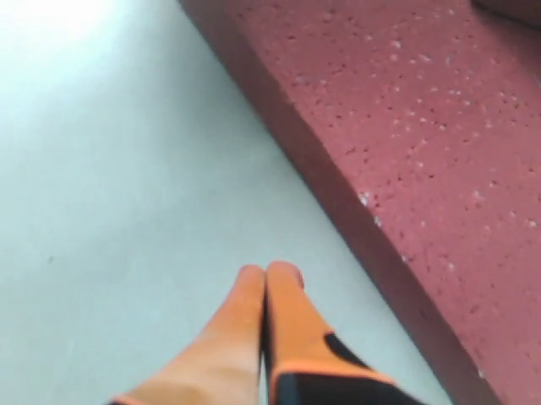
Question: the surface at x=313, y=224 or the surface at x=243, y=328 nearer to camera
Answer: The surface at x=243, y=328

Question: In this picture, how far from the camera is the surface at x=355, y=316?
Answer: 181 mm

Question: Could you estimate how far the surface at x=193, y=43 is from the camera?
Answer: 190 mm

Question: Give the 3D distance separating the surface at x=193, y=43 and the surface at x=91, y=52.
Answer: 44 mm

Question: Would you say the surface at x=120, y=256 lies more than 370 mm from where the camera is?
Answer: No

Question: Work out how far the surface at x=218, y=384 is from the camera's viewpoint.
Answer: 63 mm

Question: dist the surface at x=355, y=316 to the surface at x=243, y=328?
Answer: 111 mm

Question: please estimate depth for the surface at x=91, y=52
Answer: 184 mm

